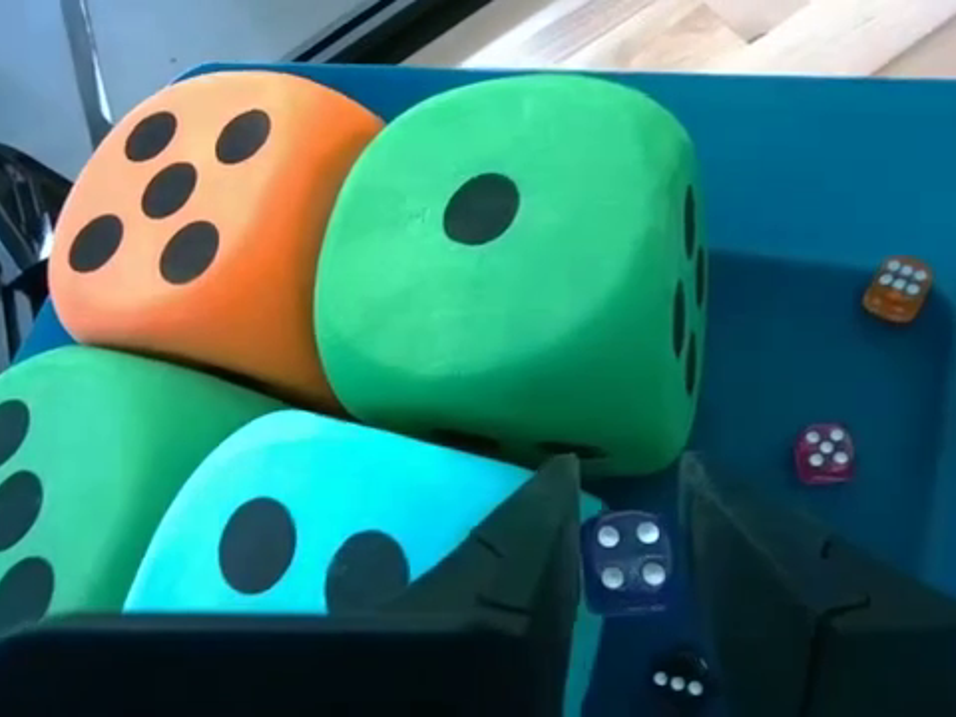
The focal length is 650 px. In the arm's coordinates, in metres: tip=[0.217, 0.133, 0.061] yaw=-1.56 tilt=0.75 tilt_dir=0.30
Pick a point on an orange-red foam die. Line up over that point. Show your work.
Orange-red foam die: pixel (200, 220)
Spot straight below the gripper: (634, 476)
Offset right in the image ≈ -0.102 m
Offset up in the image ≈ 0.066 m
Image right, in the arm's axes = (cos(yaw), sin(yaw)) = (cos(-1.56), sin(-1.56)) = (0.011, -1.000)
Image up, in the arm's axes = (-sin(yaw), cos(yaw)) = (1.000, 0.011)
Move = offset right × image right + offset up × image up = -0.102 × (0.011, -1.000) + 0.066 × (1.000, 0.011) = (0.065, 0.103) m
Goal = tip + move = (0.217, 0.133) + (0.065, 0.103) = (0.282, 0.236) m
Length of the move = √(0.065² + 0.103²) = 0.122 m
Lined up to begin with (within 0.02 m)? 0.122 ≥ 0.02, so no
